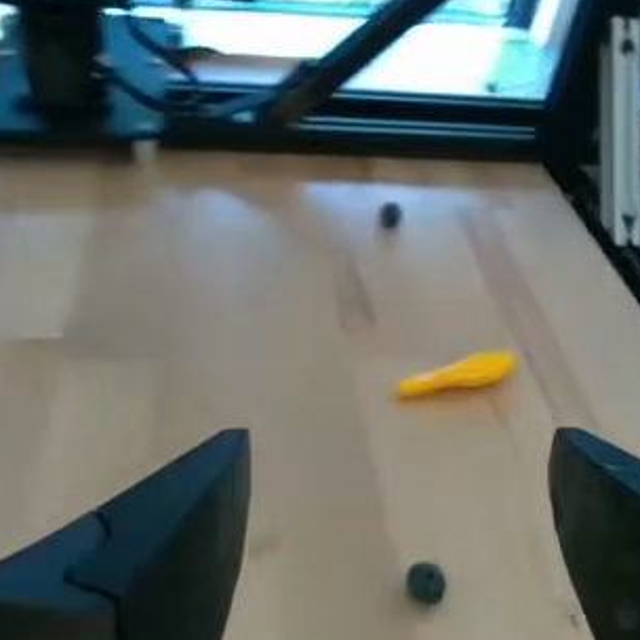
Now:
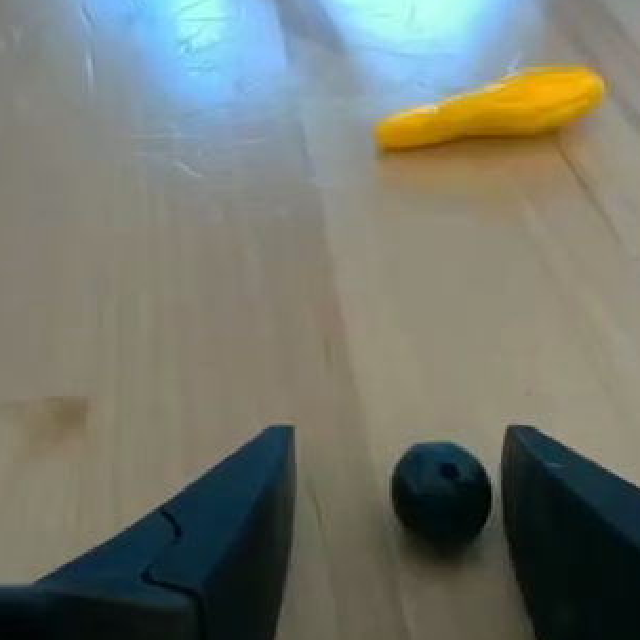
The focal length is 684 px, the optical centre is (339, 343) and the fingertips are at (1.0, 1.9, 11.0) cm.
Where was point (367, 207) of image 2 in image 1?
[392, 432]
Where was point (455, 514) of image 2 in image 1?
[432, 592]
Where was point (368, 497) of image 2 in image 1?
[393, 585]
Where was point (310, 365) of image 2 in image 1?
[368, 519]
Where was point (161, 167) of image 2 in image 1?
[291, 396]
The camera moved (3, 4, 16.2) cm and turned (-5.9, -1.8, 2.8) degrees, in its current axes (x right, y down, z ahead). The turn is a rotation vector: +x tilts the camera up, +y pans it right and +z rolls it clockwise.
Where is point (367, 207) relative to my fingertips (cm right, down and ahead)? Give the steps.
In image 1: (392, 432)
Lens distortion: small
Without the rotation = (392, 432) rotated by (5.9, 1.8, -2.8) degrees = (416, 358)
Disparity in y = 358 - 207 = 151 px
Pixels from centre = 358 - 343 = 15 px
Depth = (focal length * move down - pixels from centre * move ahead) / disparity = (684 * 4 - 15 * 16.2) / 151 = (2736 - 243) / 151 = 2493 / 151 = 16.5 cm
Right of the camera = (x - centre x) * depth / focal length = (367 - 339) * 16.5 / 684 = 0.7 cm
Down from the camera = (y - centre y) * depth / focal length = (207 - 343) * 16.5 / 684 = -3.3 cm
From the fingertips = (right, down, depth) - fingertips = (0.7, -3.3, 16.5) - (1.0, 1.9, 11.0) = (-0.3, -5.2, 5.5) cm
Between the fingers? no
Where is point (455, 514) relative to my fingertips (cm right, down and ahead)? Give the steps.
In image 1: (432, 592)
Lens distortion: small
Without the rotation = (432, 592) rotated by (5.9, 1.8, -2.8) degrees = (461, 511)
Disparity in x = 461 - 455 = 6 px, too small to triangulate
Depth ~ 10.0 cm
Right of the camera = (x - centre x) * depth / focal length = (455 - 339) * 10.0 / 684 = 1.7 cm
Down from the camera = (y - centre y) * depth / focal length = (514 - 343) * 10.0 / 684 = 2.5 cm
From the fingertips = (right, down, depth) - fingertips = (1.7, 2.5, 10.0) - (1.0, 1.9, 11.0) = (0.7, 0.6, -1.0) cm
Between the fingers? yes
